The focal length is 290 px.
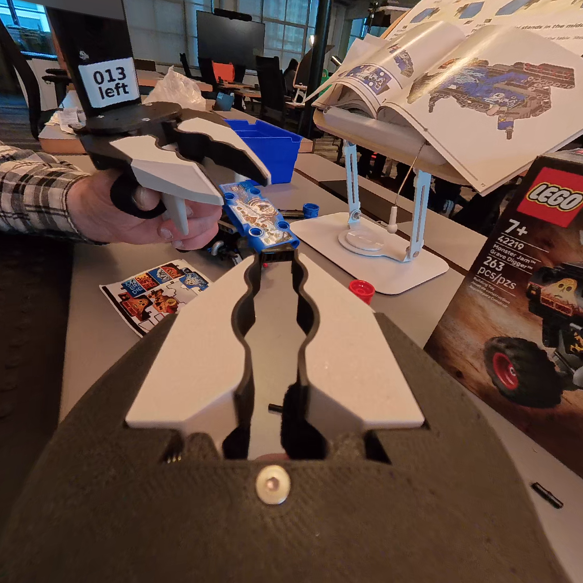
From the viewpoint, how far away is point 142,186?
18.7 centimetres

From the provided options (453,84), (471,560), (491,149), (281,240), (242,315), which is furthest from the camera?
(453,84)

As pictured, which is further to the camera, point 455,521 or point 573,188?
point 573,188

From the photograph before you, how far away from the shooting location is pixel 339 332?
0.288ft

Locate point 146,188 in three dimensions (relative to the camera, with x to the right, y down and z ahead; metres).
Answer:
(-0.099, -0.070, 0.189)

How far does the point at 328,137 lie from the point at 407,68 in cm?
452.9

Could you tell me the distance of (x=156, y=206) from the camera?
0.202 meters

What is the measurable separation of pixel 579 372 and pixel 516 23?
35.1 cm

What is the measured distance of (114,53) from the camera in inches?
7.70

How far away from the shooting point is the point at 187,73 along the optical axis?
452.5cm

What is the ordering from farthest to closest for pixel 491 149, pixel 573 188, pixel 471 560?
pixel 491 149, pixel 573 188, pixel 471 560

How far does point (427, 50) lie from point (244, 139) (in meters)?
0.338

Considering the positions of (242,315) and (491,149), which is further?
(491,149)

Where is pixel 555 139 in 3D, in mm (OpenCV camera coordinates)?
(207, -121, 239)

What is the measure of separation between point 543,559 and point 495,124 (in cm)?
30.9

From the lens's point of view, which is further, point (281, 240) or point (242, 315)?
point (281, 240)

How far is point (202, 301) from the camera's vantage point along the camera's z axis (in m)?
0.097

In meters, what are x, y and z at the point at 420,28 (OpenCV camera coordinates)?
(0.150, -0.311, 0.343)

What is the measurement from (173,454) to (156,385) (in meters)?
0.017

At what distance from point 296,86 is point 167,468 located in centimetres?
368.8

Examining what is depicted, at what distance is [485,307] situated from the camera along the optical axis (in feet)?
0.799

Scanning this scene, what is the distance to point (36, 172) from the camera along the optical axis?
295 millimetres

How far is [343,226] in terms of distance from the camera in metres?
0.521
